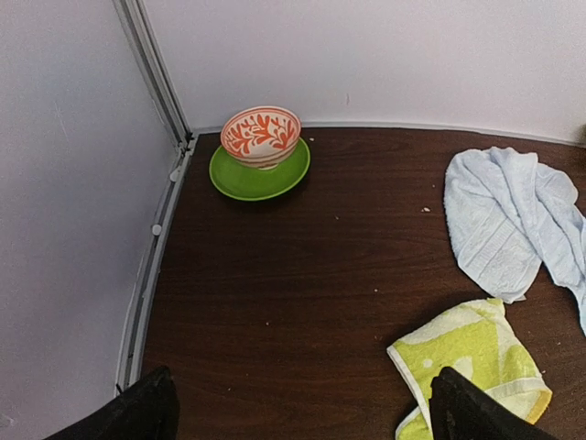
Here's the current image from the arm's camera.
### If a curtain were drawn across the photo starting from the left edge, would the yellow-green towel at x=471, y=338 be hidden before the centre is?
no

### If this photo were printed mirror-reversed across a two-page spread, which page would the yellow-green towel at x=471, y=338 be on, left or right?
left

